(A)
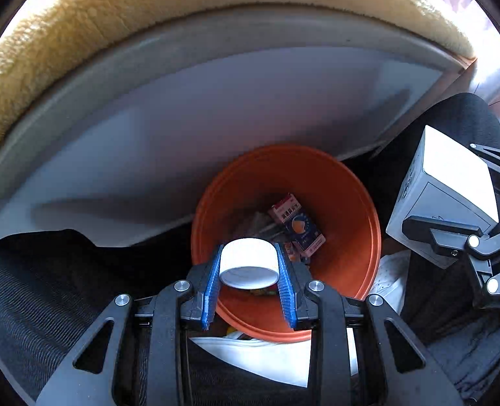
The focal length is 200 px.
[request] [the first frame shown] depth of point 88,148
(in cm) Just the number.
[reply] 10.7
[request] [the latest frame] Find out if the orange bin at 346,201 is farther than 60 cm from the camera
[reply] no
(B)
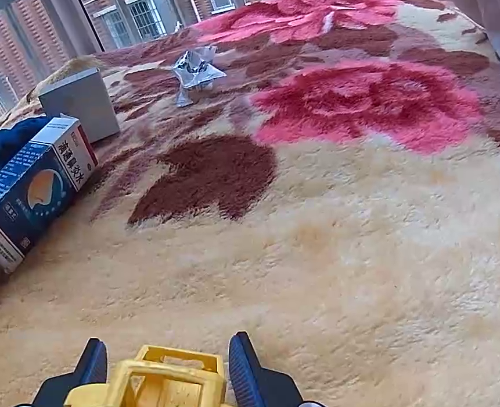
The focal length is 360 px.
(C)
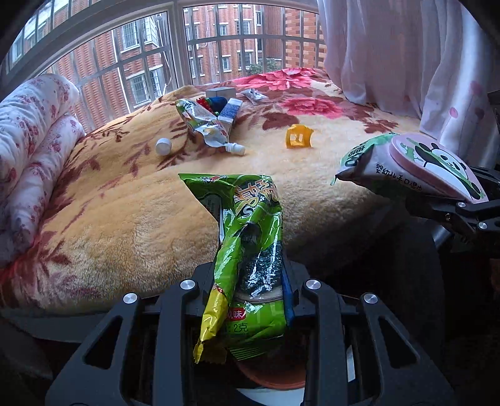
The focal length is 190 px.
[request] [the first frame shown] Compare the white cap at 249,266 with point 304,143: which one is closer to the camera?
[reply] white cap at 249,266
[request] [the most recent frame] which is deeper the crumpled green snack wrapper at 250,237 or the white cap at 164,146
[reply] white cap
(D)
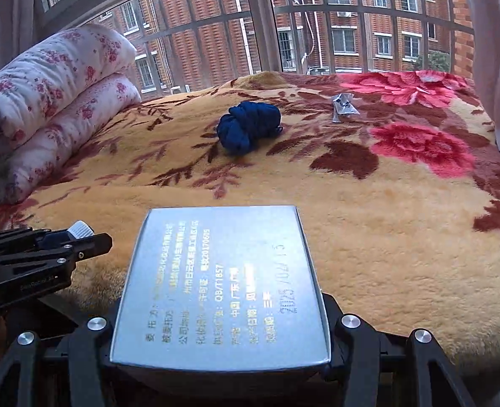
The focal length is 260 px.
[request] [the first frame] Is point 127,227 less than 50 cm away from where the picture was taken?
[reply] yes
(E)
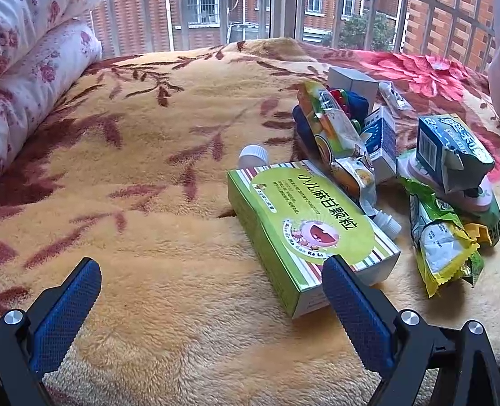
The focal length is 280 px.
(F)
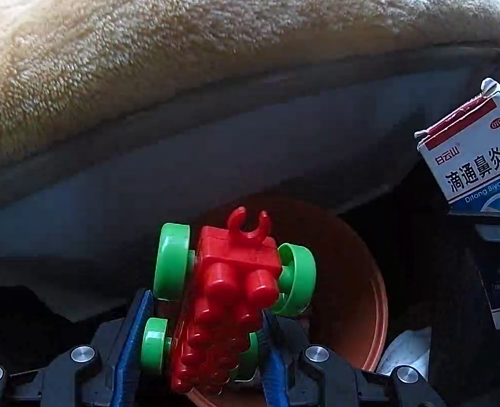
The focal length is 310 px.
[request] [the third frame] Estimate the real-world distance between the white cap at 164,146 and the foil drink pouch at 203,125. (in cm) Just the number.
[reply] 9.2
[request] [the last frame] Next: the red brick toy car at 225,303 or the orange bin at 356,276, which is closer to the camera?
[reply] red brick toy car
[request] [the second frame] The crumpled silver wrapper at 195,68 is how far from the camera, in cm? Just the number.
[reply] 35.2
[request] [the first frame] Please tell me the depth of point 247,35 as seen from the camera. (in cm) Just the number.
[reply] 6.8
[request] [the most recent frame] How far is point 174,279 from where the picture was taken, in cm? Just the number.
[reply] 7.0
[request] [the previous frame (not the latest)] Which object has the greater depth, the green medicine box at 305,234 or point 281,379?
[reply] green medicine box at 305,234
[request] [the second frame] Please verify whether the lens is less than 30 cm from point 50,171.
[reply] yes
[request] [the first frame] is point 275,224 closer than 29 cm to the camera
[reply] no
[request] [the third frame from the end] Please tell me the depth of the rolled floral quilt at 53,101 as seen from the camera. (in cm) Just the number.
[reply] 42.9
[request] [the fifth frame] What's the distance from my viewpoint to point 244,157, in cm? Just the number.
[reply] 27.9
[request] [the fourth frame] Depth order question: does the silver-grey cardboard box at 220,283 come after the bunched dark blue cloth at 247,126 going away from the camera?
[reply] no
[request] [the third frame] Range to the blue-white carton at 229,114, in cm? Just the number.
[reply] 34.3
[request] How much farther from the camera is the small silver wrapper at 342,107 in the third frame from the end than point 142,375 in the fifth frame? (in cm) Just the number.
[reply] 31.4
